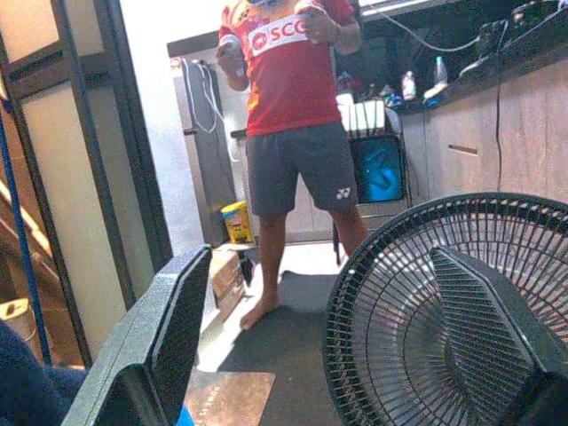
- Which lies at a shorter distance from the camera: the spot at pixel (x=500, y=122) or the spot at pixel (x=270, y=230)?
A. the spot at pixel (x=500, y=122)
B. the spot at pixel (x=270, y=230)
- A.
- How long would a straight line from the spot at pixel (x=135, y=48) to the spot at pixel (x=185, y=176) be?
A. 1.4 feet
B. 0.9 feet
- A.
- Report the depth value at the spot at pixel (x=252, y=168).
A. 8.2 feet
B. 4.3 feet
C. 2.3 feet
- B.
